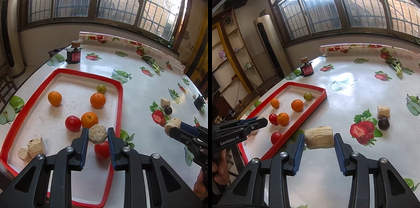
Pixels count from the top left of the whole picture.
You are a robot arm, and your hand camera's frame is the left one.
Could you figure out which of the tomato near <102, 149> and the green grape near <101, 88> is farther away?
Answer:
The green grape.
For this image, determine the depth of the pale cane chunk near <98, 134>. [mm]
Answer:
About 112mm.
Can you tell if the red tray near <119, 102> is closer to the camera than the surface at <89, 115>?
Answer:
No.
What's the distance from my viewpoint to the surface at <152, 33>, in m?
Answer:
About 1.024m.
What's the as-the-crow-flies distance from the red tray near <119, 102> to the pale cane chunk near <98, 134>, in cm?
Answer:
About 14.3cm.
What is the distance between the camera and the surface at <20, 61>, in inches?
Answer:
About 47.5in.
